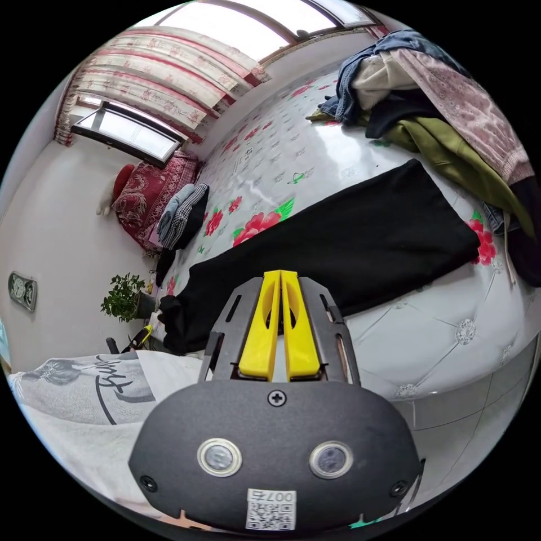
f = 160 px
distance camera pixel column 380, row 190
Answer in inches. 8.7 inches
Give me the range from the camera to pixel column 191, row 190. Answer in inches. 31.0 inches
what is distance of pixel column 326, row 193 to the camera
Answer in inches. 12.1 inches
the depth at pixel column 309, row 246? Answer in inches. 11.5 inches
